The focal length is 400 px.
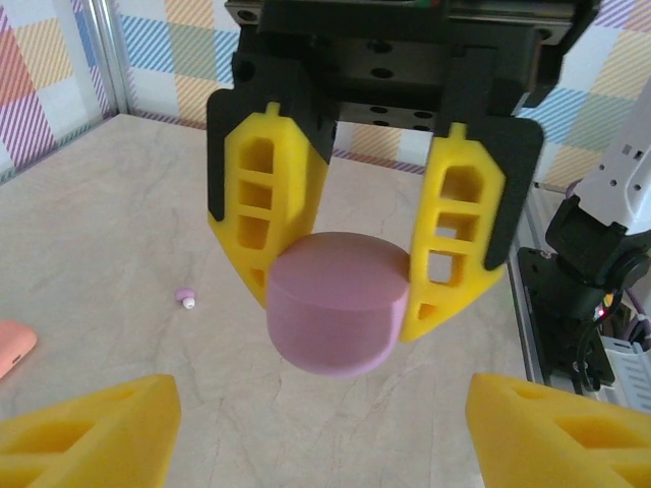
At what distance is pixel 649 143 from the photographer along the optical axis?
0.31 m

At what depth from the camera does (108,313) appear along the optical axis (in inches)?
16.15

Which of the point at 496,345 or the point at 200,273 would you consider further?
the point at 200,273

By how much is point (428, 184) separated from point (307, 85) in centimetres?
4.6

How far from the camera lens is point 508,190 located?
0.328 ft

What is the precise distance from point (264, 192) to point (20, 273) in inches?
17.66

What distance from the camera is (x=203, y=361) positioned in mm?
379

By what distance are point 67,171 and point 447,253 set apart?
0.65 metres

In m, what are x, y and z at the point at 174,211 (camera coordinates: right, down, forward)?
(-0.200, -0.046, 0.550)

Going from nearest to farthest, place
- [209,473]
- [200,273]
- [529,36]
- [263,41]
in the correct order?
[529,36]
[263,41]
[209,473]
[200,273]

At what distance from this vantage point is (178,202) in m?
0.56

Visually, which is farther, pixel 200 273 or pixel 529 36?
pixel 200 273

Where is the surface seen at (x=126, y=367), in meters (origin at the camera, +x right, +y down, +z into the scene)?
(-0.178, 0.113, 0.366)

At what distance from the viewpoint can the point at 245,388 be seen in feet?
1.19

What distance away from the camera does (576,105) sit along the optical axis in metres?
0.62

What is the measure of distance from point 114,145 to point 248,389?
1.684 ft

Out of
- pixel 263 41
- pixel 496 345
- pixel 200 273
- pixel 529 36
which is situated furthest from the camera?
pixel 200 273

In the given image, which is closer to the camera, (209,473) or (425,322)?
(425,322)

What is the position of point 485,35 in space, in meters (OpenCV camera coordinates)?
(0.039, -0.050, 0.094)

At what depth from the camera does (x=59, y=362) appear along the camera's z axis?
363 millimetres

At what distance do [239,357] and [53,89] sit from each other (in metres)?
0.58

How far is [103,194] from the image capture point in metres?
0.56
